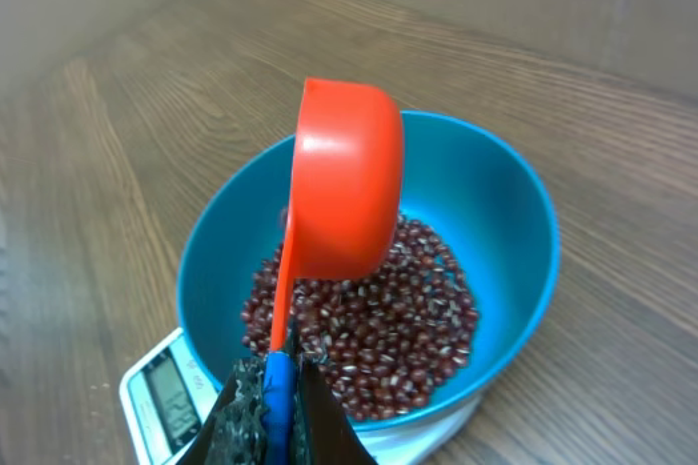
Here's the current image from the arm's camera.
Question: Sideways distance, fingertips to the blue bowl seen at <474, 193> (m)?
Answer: Should be 0.095 metres right.

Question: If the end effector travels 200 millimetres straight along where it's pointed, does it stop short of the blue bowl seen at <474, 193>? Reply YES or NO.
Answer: NO

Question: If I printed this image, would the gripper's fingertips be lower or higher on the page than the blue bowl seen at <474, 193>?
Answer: The gripper's fingertips are lower in the image.

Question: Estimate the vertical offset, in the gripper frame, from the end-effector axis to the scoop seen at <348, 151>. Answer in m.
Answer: Move 0.039 metres up.

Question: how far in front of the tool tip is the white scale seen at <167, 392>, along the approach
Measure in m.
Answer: Still 0.130 metres.

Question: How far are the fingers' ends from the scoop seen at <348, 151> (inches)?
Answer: About 2.5 inches from the scoop seen at <348, 151>.

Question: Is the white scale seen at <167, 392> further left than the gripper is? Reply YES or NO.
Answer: YES

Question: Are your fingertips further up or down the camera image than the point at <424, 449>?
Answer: The fingertips are further up in the camera image.

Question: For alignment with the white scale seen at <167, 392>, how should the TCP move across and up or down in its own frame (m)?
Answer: Shift 0.078 metres left and 0.138 metres down.

